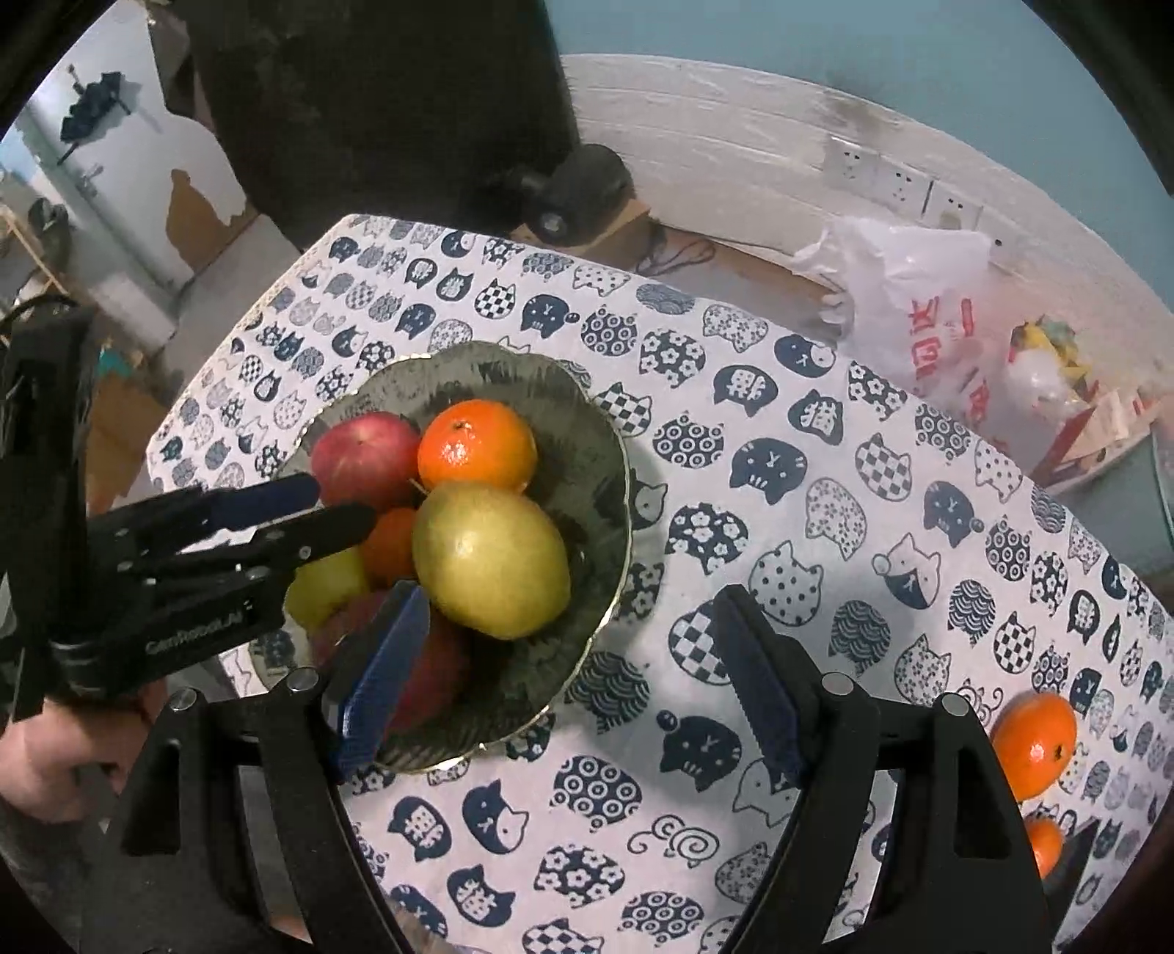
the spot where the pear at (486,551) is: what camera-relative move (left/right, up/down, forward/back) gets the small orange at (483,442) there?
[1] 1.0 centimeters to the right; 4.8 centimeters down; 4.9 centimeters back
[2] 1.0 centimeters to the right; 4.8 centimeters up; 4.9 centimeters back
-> [1] 1.0 centimeters to the right; 4.8 centimeters down; 4.9 centimeters back
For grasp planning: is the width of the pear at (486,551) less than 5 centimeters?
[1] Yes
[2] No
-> [2] No
